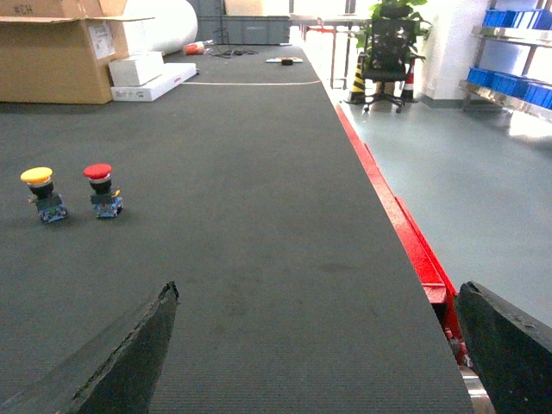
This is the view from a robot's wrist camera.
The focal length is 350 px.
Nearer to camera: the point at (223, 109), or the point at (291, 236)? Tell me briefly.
The point at (291, 236) is closer to the camera.
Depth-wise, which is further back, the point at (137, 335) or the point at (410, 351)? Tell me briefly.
I'd go with the point at (410, 351).
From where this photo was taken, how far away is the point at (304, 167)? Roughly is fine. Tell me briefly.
The camera is 717 millimetres from the point at (304, 167).
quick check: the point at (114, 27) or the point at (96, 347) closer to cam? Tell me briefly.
The point at (96, 347) is closer.
